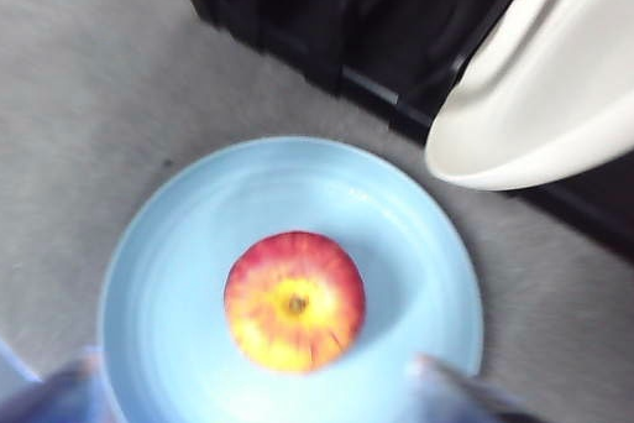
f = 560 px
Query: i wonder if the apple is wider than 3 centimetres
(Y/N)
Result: Y
